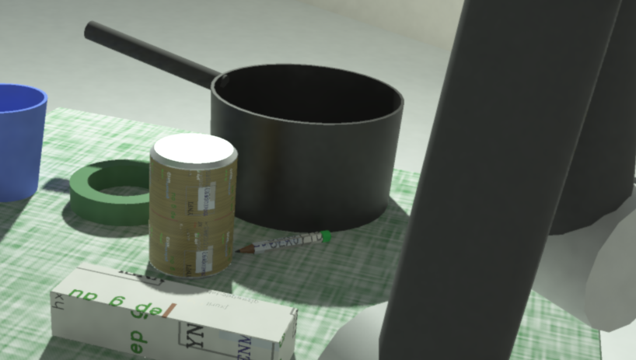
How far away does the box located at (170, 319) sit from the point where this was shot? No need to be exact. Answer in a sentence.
Relative to the camera, the box located at (170, 319) sits at a depth of 60 centimeters.
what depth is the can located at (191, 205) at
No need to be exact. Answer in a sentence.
Seen from the camera, the can located at (191, 205) lies at a depth of 70 centimeters.
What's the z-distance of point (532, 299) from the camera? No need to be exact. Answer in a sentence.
The range from the camera to point (532, 299) is 75 centimeters.
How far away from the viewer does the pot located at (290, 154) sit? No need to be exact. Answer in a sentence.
The picture puts the pot located at (290, 154) at a depth of 79 centimeters.
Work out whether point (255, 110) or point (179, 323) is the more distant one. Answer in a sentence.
Comparing how far point (255, 110) and point (179, 323) are from the camera, the farther is point (255, 110).
